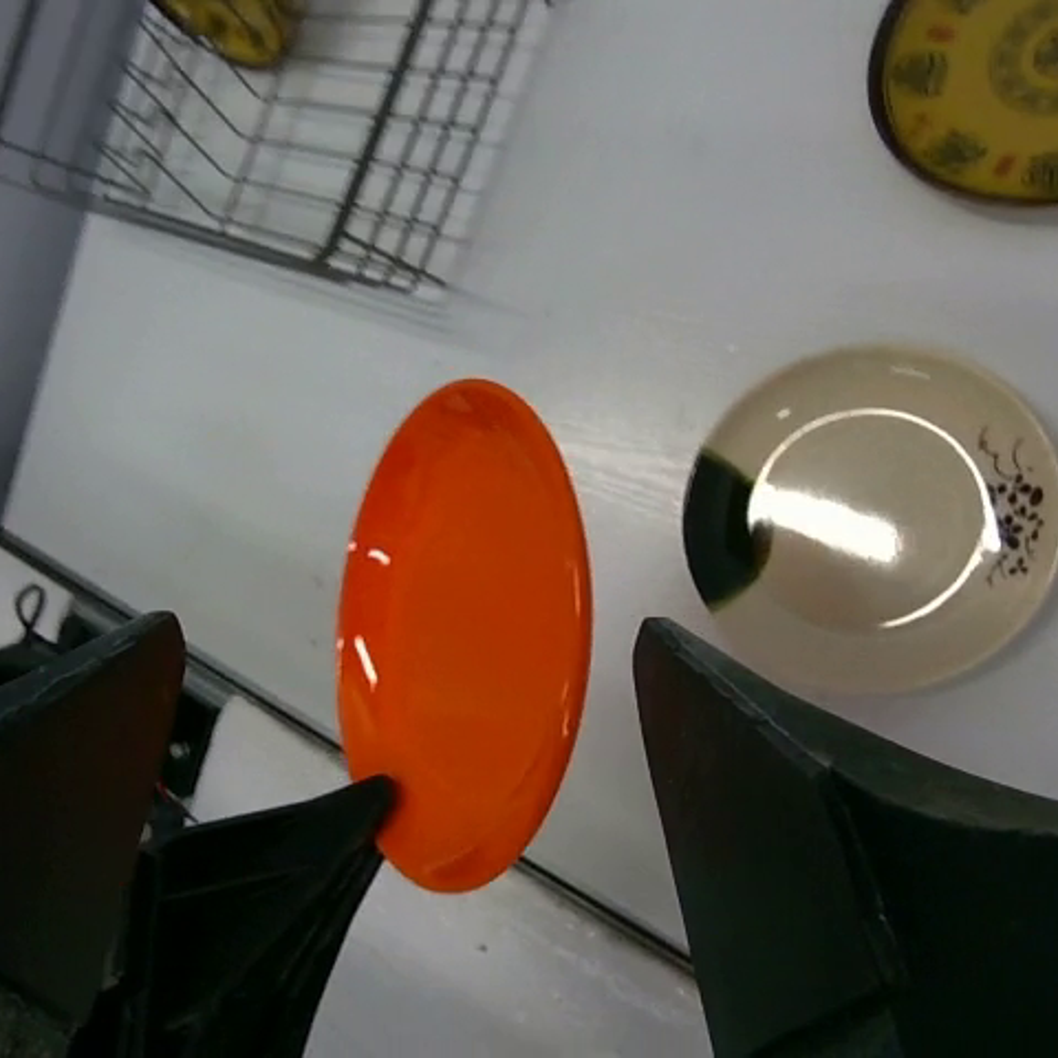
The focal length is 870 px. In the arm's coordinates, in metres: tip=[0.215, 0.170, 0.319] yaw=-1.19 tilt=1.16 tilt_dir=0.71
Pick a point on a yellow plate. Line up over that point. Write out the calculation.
Yellow plate: at (995, 93)
Where the gripper would land: (586, 648)
Error right in the picture ≈ 0.089 m
Error up in the picture ≈ 0.241 m
Picture right, in the arm's axes = (cos(yaw), sin(yaw)) = (cos(-1.19), sin(-1.19)) = (0.372, -0.928)
Picture up, in the arm's axes = (-sin(yaw), cos(yaw)) = (0.928, 0.372)
Move = error right × picture right + error up × picture up = 0.089 × (0.372, -0.928) + 0.241 × (0.928, 0.372) = (0.257, 0.007) m
New position = tip + move = (0.215, 0.170) + (0.257, 0.007) = (0.472, 0.177) m
Length of the move = √(0.257² + 0.007²) = 0.257 m
Lined up to begin with (within 0.02 m)? 0.257 ≥ 0.02, so no
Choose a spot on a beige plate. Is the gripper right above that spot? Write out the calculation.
Beige plate: at (876, 497)
Where the gripper would land: (586, 648)
Error right in the picture ≈ 0.026 m
Error up in the picture ≈ 0.074 m
Picture right, in the arm's axes = (cos(yaw), sin(yaw)) = (cos(-1.19), sin(-1.19)) = (0.372, -0.928)
Picture up, in the arm's axes = (-sin(yaw), cos(yaw)) = (0.928, 0.372)
Move = error right × picture right + error up × picture up = 0.026 × (0.372, -0.928) + 0.074 × (0.928, 0.372) = (0.078, 0.003) m
New position = tip + move = (0.215, 0.170) + (0.078, 0.003) = (0.293, 0.173) m
Length of the move = √(0.078² + 0.003²) = 0.078 m
Lined up (within 0.02 m)? 0.078 ≥ 0.02, so no
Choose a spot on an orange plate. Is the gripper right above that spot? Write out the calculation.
Orange plate: at (466, 594)
Where the gripper would land: (586, 648)
Error right in the picture ≈ -0.062 m
Error up in the picture ≈ 0.020 m
Picture right, in the arm's axes = (cos(yaw), sin(yaw)) = (cos(-1.19), sin(-1.19)) = (0.372, -0.928)
Picture up, in the arm's axes = (-sin(yaw), cos(yaw)) = (0.928, 0.372)
Move = error right × picture right + error up × picture up = -0.062 × (0.372, -0.928) + 0.020 × (0.928, 0.372) = (-0.005, 0.065) m
New position = tip + move = (0.215, 0.170) + (-0.005, 0.065) = (0.210, 0.235) m
Length of the move = √((-0.005)² + 0.065²) = 0.065 m
Lined up (within 0.02 m)? 0.065 ≥ 0.02, so no
